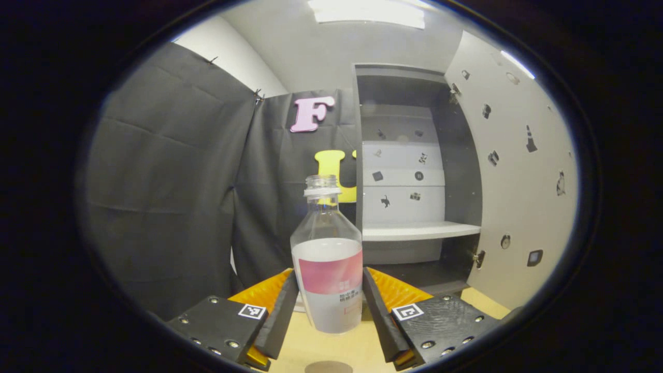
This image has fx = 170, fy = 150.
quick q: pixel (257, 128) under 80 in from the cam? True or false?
True
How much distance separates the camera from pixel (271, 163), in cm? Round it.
98 cm
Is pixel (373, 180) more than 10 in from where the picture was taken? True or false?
True
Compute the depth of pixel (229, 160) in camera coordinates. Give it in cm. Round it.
92 cm
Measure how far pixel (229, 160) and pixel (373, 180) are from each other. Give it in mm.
887 mm
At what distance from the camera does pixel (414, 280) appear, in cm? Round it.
42 cm
